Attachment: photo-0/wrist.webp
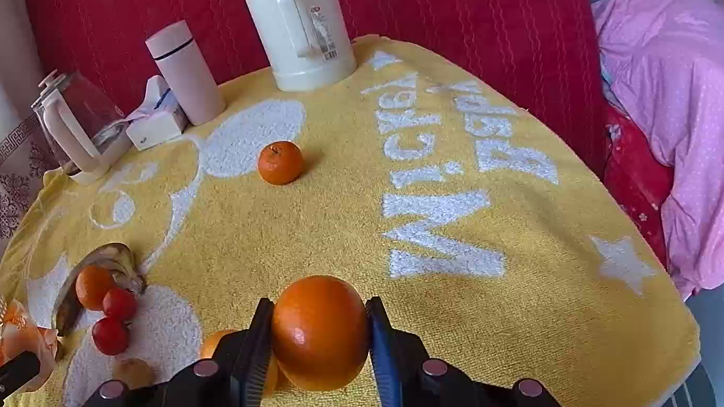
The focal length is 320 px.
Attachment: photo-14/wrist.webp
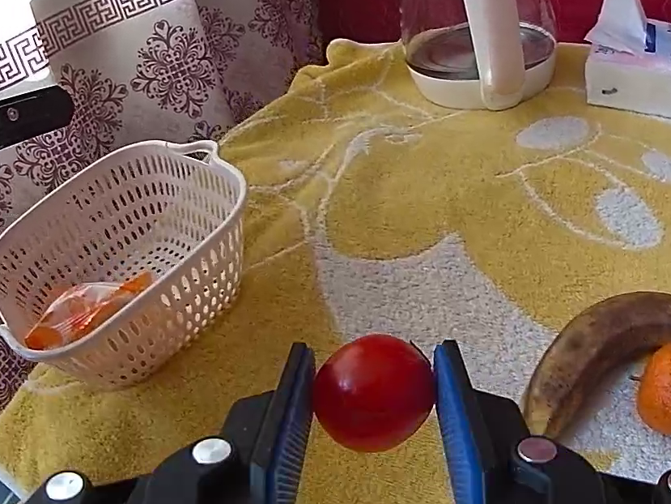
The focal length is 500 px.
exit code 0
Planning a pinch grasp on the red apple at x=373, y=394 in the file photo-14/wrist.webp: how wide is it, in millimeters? 30
